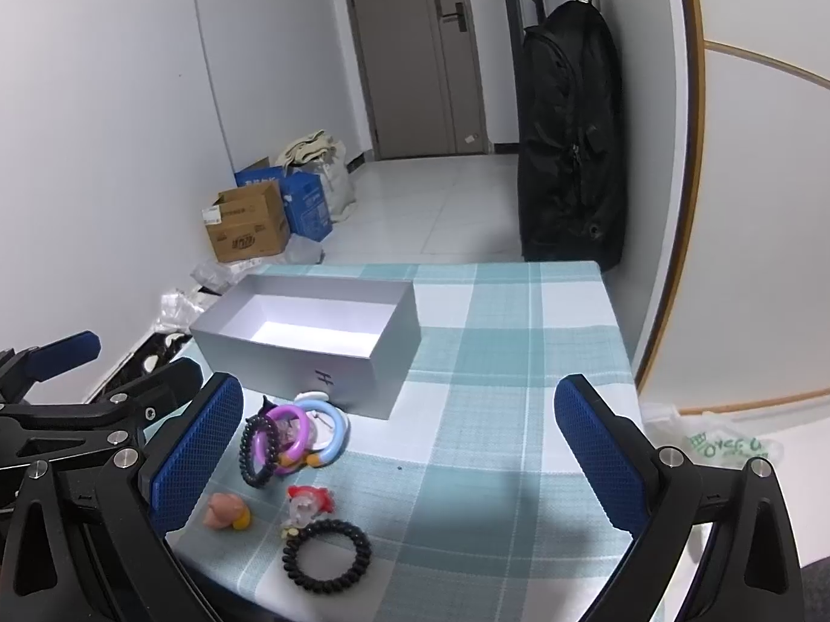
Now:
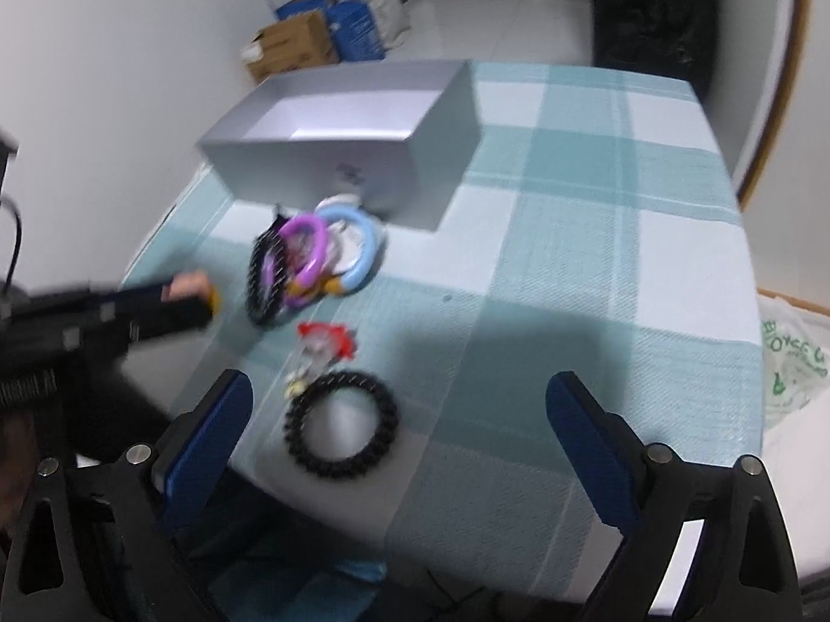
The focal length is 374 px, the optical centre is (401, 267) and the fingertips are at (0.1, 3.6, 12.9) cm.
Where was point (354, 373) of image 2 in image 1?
[334, 522]
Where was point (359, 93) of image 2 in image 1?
[323, 299]
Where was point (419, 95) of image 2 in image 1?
[374, 307]
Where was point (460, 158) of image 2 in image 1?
[406, 358]
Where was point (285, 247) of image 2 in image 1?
[274, 431]
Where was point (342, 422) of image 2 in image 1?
[328, 556]
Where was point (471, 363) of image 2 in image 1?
[422, 510]
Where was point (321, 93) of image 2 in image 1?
[291, 294]
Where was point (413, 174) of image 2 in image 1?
[372, 379]
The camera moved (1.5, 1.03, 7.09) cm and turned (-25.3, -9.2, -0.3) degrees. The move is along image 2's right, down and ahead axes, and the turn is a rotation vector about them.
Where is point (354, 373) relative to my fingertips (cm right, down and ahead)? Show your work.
Same point in image 1: (334, 522)
Lens distortion: too large to triangulate
Estimated depth ~ 15.9 cm
Right of the camera ~ -2.0 cm
Down from the camera ~ 4.7 cm
From the fingertips = (right, down, depth) - fingertips = (-2.0, 4.7, 15.9) - (0.1, 3.6, 12.9) = (-2.1, 1.1, 3.0) cm
If I closed now, would that point be between the fingertips? no
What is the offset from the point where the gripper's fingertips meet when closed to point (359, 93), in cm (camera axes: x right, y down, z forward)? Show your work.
Same point in image 1: (323, 299)
Lens distortion: too large to triangulate
Estimated depth ~ 26.0 cm
Right of the camera ~ -3.2 cm
Down from the camera ~ -13.2 cm
From the fingertips = (right, down, depth) - fingertips = (-3.2, -13.2, 26.0) - (0.1, 3.6, 12.9) = (-3.3, -16.8, 13.1) cm
If I closed now, would that point be between the fingertips? no
